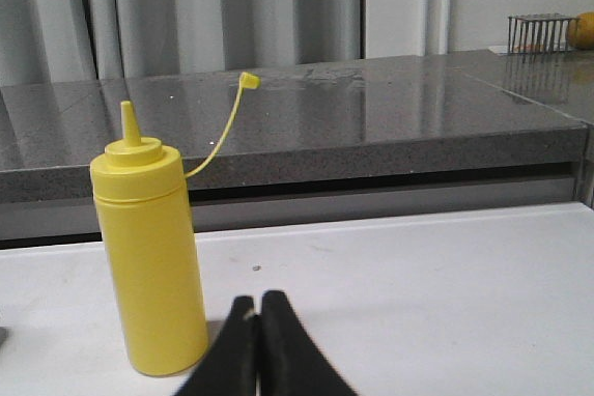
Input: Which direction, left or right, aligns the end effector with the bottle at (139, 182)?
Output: The answer is left.
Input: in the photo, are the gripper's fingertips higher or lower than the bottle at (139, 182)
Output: The gripper's fingertips are lower in the photo.
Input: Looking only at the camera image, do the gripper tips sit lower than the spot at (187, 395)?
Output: No.
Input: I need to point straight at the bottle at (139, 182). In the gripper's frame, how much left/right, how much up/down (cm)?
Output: Move the gripper 8.0 cm to the left and 3.7 cm down.
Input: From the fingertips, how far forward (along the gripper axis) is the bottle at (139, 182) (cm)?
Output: 20.6 cm from the fingertips.
